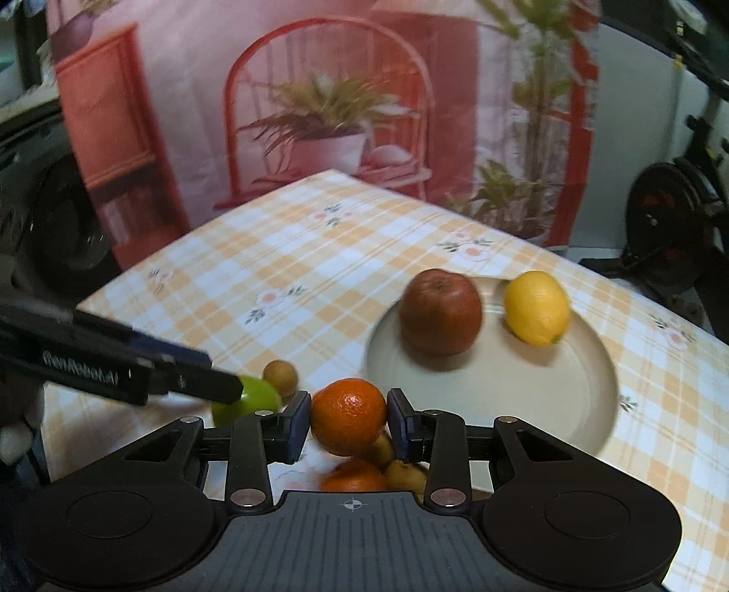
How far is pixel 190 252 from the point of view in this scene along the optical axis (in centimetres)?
42.6

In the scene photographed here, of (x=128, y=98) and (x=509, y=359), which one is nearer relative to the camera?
(x=509, y=359)

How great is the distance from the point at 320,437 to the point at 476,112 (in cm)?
73.7

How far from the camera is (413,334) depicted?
0.245 meters

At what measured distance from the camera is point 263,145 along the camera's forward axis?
1.913 feet

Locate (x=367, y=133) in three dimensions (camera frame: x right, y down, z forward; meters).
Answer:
(0.036, -0.368, 0.605)

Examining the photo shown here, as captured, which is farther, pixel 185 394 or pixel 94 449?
pixel 94 449

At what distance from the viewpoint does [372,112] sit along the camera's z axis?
57.7 cm

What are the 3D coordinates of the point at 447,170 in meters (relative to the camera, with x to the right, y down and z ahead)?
(0.221, -0.334, 0.692)

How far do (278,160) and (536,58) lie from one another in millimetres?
633

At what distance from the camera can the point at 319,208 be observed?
48.3 centimetres

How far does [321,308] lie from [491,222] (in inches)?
25.99

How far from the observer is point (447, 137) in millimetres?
637

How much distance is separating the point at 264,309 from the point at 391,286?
12.6cm

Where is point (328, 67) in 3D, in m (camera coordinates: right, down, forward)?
(-0.039, -0.461, 0.500)

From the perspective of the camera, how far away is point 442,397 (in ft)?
0.757

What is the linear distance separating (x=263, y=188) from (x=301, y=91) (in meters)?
0.215

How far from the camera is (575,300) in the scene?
0.298 metres

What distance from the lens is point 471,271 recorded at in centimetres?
34.5

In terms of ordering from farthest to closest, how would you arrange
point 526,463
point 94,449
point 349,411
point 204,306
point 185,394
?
1. point 204,306
2. point 94,449
3. point 185,394
4. point 349,411
5. point 526,463

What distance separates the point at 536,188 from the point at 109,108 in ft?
3.237

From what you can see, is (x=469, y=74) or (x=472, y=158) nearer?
(x=469, y=74)

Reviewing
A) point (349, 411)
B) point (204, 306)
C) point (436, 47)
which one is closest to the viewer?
point (349, 411)
